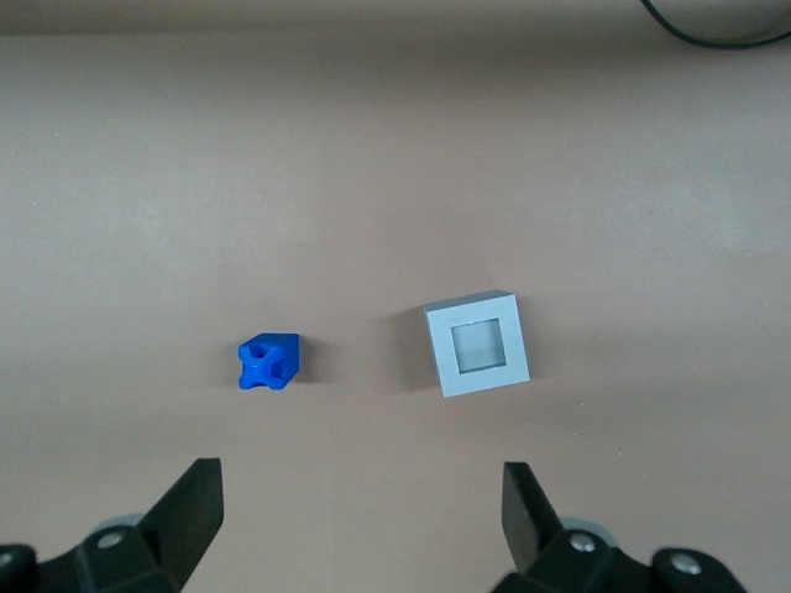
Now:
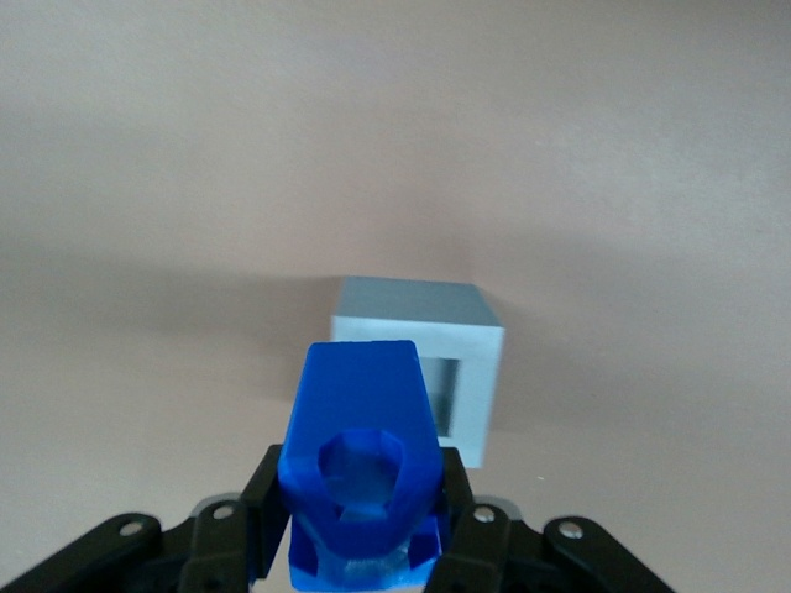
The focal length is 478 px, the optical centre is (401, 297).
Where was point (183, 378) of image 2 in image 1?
[345, 391]
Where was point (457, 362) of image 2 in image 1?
[497, 320]
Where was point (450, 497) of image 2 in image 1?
on the gripper
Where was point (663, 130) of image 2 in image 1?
[572, 175]
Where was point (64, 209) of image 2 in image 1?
[267, 308]
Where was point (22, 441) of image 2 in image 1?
[259, 457]
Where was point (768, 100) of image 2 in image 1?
[623, 144]
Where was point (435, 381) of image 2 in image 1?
[488, 336]
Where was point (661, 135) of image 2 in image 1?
[572, 178]
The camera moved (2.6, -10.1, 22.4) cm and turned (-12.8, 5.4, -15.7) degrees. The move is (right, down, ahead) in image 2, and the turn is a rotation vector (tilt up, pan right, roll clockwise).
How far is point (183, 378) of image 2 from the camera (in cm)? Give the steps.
Match in image 1: (345, 391)
Lens distortion: small
Corrected for the turn = (345, 391) rotated by (12.8, -5.4, 15.7) degrees = (291, 260)
Parallax in y = 260 - 378 = -118 px
Pixels from centre = 260 - 297 = -37 px
Depth = (focal length · move down - pixels from centre · move ahead) / parallax = (478 · (-10.1) - (-37) · 22.4) / (-118) = (-4827.8 - (-828.8)) / (-118) = -3999 / (-118) = 33.9 cm
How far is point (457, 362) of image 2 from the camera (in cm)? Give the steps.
Match in image 1: (497, 320)
Lens distortion: small
Corrected for the turn = (497, 320) rotated by (12.8, -5.4, 15.7) degrees = (457, 233)
Parallax in y = 233 - 362 = -129 px
Pixels from centre = 233 - 297 = -64 px
Depth = (focal length · move down - pixels from centre · move ahead) / parallax = (478 · (-10.1) - (-64) · 22.4) / (-129) = (-4827.8 - (-1433.6)) / (-129) = -3394.2 / (-129) = 26.3 cm
